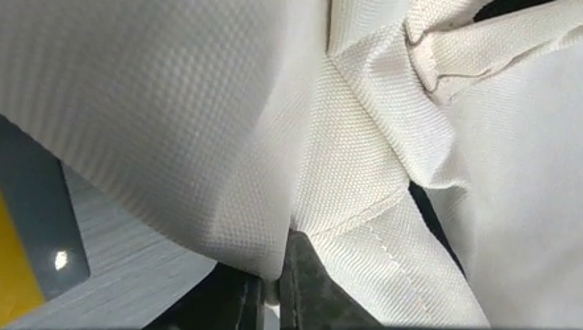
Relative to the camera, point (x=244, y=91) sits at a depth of ten centimetres.
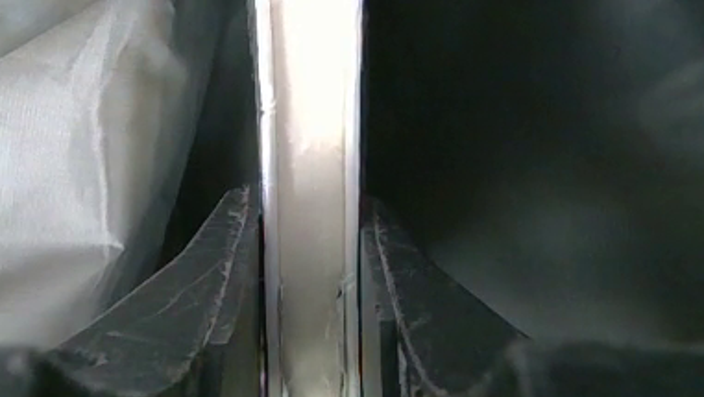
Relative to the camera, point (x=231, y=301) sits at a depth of ten centimetres.
